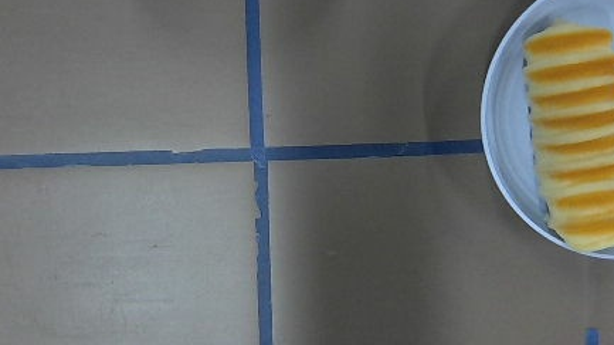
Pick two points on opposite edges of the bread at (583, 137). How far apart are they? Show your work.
Actual size: about 15.0 cm
Edge pixels: (565, 23), (602, 249)
Size in pixels = sqrt((602 - 565)^2 + (249 - 23)^2) = 229 px
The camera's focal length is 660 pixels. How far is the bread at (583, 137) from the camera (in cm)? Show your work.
Distance = focal length * actual size / size in pixels = 660 * 15.0 / 229 = 43.2 cm
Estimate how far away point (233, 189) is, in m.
0.48
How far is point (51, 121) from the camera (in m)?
0.47
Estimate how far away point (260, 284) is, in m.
0.48
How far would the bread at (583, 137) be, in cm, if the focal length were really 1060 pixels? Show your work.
Distance = focal length * actual size / size in pixels = 1060 * 15.0 / 229 = 69.4 cm
